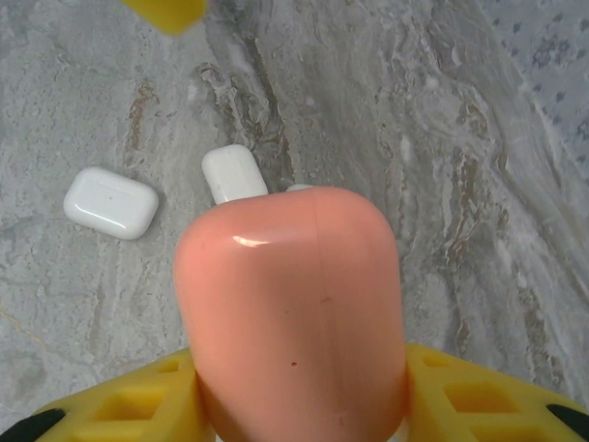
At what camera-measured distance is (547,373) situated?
36.9cm

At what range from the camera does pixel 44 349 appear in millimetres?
246

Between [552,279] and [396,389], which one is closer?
[396,389]

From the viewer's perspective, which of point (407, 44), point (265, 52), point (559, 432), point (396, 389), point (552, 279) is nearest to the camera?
point (559, 432)

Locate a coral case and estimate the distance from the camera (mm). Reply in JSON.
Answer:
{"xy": [290, 310], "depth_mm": 65}

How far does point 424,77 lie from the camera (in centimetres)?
45.2

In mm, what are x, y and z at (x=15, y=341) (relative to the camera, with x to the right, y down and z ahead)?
(-179, 78, 242)

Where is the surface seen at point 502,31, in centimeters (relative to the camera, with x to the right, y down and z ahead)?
(30.4, -27.7, 54.4)

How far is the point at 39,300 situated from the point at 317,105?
0.29 meters

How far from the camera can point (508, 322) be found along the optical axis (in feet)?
1.23

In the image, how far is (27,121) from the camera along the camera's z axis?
0.948 ft

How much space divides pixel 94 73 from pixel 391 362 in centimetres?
34.4

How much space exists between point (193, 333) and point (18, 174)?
279 millimetres

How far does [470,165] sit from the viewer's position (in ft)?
1.41

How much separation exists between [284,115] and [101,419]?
33.4cm

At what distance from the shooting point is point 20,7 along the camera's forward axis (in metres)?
0.32

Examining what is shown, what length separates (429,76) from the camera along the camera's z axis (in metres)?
0.46

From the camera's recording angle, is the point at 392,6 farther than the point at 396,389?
Yes
